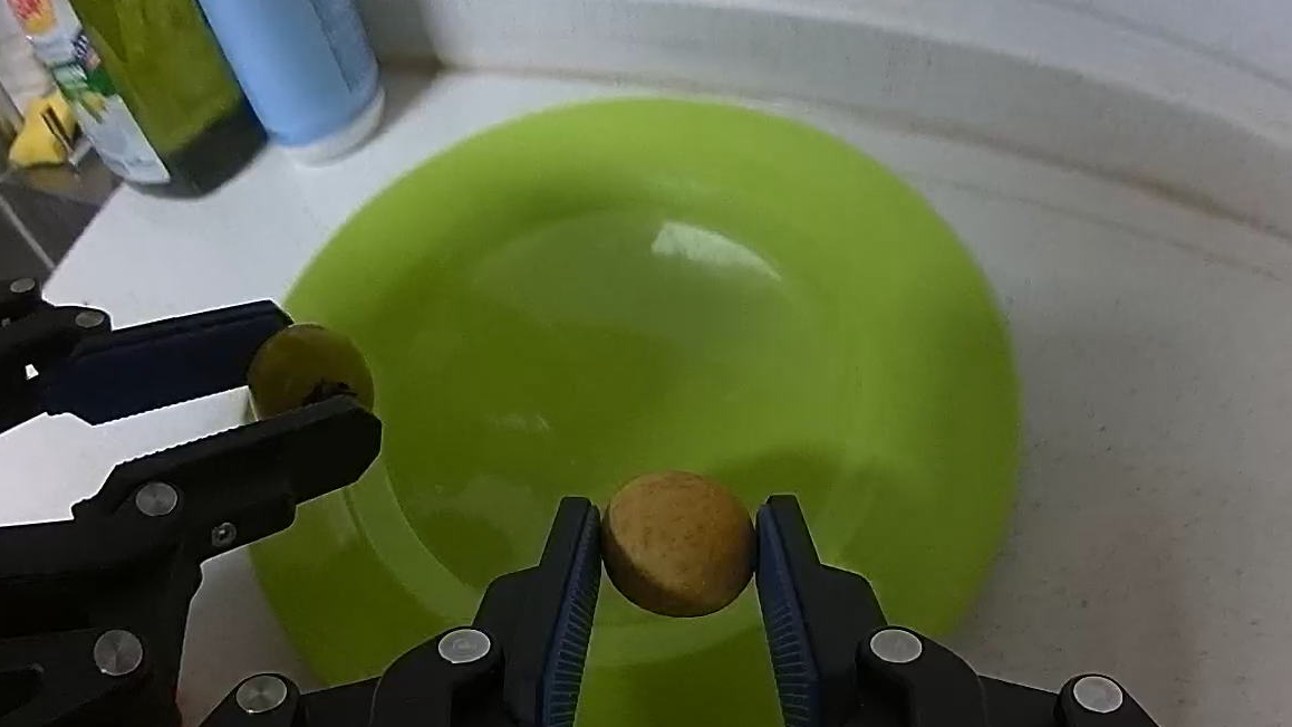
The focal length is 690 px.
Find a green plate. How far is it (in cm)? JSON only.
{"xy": [596, 295], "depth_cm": 21.2}
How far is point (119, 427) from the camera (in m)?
0.201
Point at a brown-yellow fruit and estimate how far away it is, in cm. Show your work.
Location: (676, 537)
Endpoints: (678, 471), (678, 615)
Apparent span = 615 - 471 = 144 px
True span: about 2.5 cm
Distance from the camera = focal length * true span / apparent span = 690 * 2.5 / 144 = 12.0 cm
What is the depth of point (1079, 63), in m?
0.210
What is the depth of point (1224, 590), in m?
0.143
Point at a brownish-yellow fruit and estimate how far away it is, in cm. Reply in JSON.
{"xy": [305, 361], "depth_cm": 12.5}
